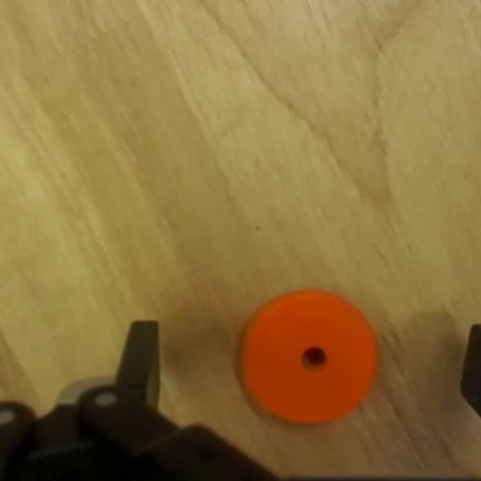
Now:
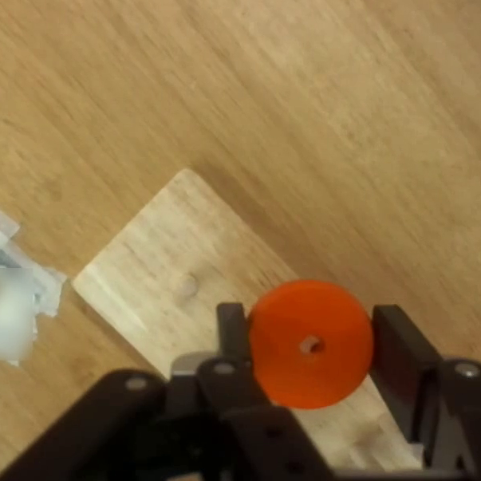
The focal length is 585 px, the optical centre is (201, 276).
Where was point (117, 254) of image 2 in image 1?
out of view
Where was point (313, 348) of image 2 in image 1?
moved
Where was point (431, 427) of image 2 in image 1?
on the gripper
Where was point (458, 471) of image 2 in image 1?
on the gripper
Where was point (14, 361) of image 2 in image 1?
out of view
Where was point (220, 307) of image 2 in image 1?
on the gripper
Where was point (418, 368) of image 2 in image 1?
on the gripper
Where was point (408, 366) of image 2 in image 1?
on the gripper
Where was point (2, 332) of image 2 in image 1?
out of view
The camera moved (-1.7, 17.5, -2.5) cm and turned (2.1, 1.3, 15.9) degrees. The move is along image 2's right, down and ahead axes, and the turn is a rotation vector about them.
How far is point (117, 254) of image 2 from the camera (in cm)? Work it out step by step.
Match in image 1: out of view, so can't triangulate
Estimated depth ≈ 18.6 cm
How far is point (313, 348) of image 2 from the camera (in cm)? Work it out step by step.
Match in image 1: it moved, so can't triangulate
Estimated depth ≈ 16.4 cm
